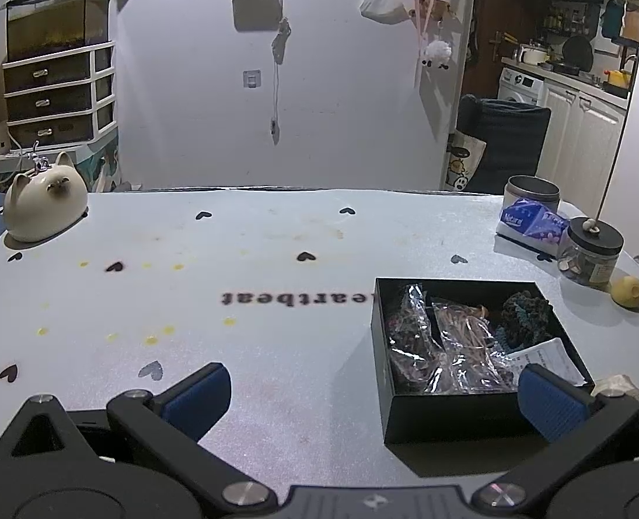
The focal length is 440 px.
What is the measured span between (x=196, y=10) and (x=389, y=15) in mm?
596

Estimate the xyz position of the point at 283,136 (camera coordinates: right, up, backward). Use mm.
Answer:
(-122, 401, -1385)

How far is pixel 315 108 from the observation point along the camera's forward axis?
1342 mm

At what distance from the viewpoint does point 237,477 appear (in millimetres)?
65

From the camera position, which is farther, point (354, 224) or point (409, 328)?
point (354, 224)

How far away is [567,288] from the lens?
58.2 centimetres

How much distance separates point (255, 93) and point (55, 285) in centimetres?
95.8

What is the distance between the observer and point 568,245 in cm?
59.9

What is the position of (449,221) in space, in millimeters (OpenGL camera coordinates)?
(231, 69, -755)

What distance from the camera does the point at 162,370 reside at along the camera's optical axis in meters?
0.439

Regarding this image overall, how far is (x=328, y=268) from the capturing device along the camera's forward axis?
0.617 meters

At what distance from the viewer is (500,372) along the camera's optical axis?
37.3 centimetres

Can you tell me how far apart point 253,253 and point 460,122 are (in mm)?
1114

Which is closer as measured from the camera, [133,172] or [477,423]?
[477,423]

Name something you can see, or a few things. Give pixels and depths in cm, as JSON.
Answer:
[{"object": "dark knitted scrunchie", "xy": [524, 310], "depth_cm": 42.4}, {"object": "cat-shaped ceramic pot", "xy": [44, 205], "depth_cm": 63.9}, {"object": "table", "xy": [259, 249], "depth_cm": 65.8}, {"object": "black open box", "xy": [399, 415], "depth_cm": 34.7}]

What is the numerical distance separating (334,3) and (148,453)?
1.359 m

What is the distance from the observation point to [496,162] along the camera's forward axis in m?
1.489

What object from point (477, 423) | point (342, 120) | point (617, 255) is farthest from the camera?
point (342, 120)
